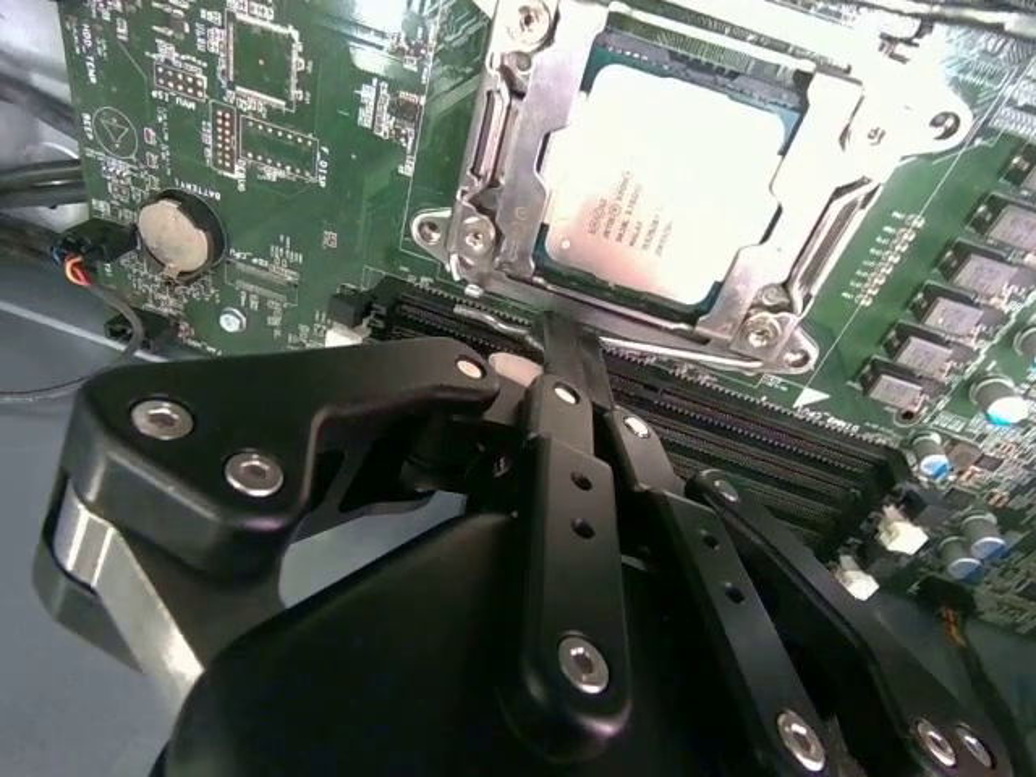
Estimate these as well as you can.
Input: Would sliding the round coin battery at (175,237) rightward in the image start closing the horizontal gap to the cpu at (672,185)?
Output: yes
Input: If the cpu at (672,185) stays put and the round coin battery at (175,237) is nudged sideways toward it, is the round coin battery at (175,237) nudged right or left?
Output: right
